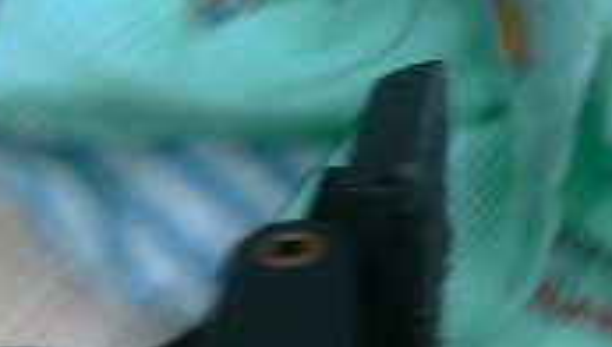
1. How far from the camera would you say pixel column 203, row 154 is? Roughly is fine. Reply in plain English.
The depth of pixel column 203, row 154 is 7 inches.
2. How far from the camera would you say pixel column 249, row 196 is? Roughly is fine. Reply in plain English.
The depth of pixel column 249, row 196 is 7 inches.
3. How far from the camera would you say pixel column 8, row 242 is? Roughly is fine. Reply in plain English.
The depth of pixel column 8, row 242 is 7 inches.
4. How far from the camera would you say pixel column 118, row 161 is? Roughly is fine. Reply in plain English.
The depth of pixel column 118, row 161 is 7 inches.
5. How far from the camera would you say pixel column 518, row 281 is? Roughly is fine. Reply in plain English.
The depth of pixel column 518, row 281 is 6 inches.
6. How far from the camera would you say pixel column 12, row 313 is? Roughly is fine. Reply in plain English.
The depth of pixel column 12, row 313 is 7 inches.
